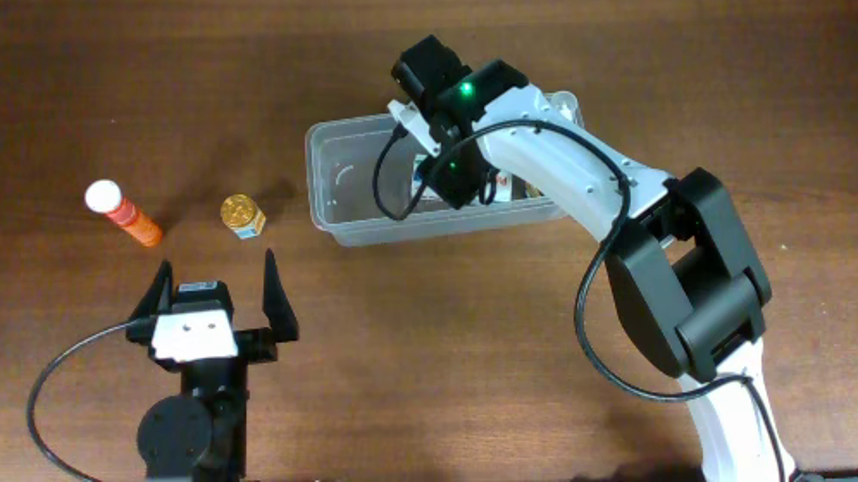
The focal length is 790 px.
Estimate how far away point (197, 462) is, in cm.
58.7
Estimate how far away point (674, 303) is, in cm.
52.1
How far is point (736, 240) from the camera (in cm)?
53.3
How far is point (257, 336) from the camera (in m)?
0.694
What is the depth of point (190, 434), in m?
0.591
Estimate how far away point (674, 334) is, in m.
0.524
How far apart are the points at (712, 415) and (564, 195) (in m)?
0.204
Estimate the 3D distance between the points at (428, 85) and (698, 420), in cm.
37.4
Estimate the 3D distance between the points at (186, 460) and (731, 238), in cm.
42.4
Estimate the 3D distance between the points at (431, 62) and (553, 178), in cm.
20.3
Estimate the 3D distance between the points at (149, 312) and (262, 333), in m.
0.107
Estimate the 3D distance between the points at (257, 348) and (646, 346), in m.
0.348
